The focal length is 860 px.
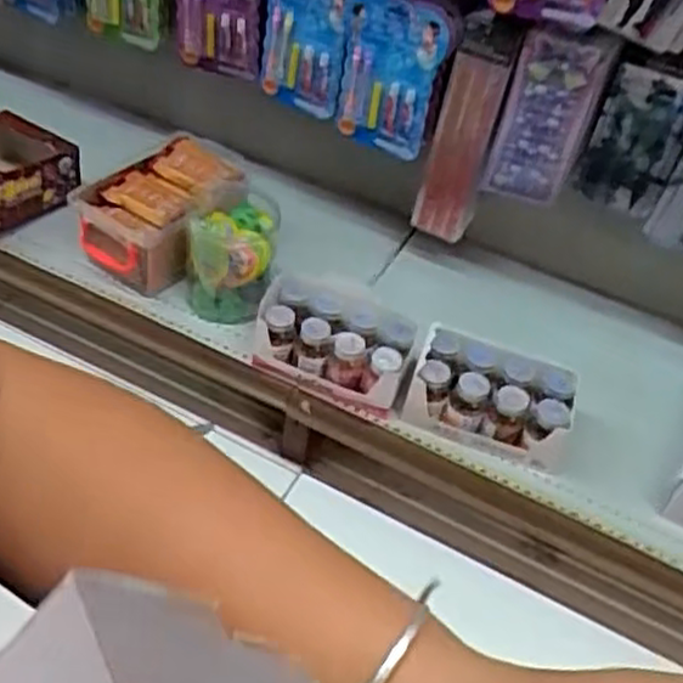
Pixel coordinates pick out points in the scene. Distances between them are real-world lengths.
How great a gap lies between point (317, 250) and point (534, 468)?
2.049 feet

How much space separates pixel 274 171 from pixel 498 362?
59.4 centimetres

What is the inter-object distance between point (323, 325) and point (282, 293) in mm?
69

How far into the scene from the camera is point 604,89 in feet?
3.444

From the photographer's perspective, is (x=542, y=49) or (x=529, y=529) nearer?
(x=542, y=49)

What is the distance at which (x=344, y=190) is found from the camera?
148.6 centimetres

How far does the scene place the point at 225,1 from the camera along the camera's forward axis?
1.293 metres

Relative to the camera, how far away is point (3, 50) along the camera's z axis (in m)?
1.574

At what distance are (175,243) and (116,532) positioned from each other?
0.930m

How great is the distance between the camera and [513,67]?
106.0cm

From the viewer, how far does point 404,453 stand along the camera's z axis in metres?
1.146

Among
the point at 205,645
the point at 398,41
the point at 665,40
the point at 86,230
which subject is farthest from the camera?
the point at 86,230

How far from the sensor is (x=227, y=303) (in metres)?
1.220

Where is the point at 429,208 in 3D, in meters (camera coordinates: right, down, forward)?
(0.126, -0.193, 1.264)

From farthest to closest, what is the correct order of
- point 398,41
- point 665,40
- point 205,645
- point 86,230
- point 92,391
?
point 86,230 > point 398,41 > point 665,40 > point 92,391 > point 205,645

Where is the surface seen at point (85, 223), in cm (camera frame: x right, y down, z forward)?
(-36.6, -16.9, 121.1)

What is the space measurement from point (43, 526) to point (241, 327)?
36.28 inches

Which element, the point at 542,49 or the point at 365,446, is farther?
the point at 365,446

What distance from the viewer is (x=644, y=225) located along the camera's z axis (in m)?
1.134

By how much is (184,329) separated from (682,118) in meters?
0.691

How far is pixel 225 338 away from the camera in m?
1.194

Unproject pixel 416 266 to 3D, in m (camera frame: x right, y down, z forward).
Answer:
(0.117, -0.119, 1.381)
